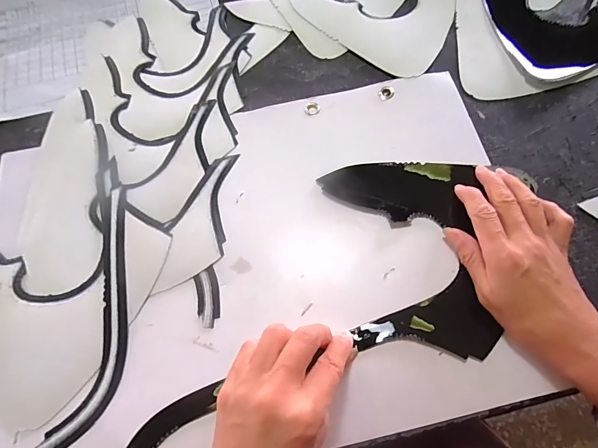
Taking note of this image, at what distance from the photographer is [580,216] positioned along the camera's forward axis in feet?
0.97

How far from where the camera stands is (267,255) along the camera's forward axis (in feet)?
1.04

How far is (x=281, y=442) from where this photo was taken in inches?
7.80

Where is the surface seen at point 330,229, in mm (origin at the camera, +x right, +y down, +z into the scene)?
(30, 5, 320)

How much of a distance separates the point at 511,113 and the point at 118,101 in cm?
40.6

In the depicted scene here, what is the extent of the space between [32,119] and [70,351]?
0.26 m

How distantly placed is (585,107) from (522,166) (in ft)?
0.35

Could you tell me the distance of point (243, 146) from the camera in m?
0.37

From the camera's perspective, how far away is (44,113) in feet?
1.33

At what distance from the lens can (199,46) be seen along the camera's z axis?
0.43 m

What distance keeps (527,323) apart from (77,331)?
13.49 inches

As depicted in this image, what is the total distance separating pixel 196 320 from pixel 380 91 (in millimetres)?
286

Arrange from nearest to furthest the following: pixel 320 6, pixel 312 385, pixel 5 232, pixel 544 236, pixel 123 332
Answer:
1. pixel 312 385
2. pixel 544 236
3. pixel 123 332
4. pixel 5 232
5. pixel 320 6

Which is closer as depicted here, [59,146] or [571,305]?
[571,305]

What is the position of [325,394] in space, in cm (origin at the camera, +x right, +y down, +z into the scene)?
(1.7, 10.3, 21.4)

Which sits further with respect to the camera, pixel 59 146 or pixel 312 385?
pixel 59 146

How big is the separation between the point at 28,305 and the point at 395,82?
1.292ft

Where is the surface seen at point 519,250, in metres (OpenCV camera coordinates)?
(0.162, 0.019, 0.246)

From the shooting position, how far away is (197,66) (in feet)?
1.36

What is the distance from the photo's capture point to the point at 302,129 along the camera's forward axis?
1.205 ft

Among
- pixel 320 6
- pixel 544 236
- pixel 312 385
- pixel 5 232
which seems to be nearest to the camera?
pixel 312 385

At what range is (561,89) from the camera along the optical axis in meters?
0.35

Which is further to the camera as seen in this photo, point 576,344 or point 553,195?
point 553,195
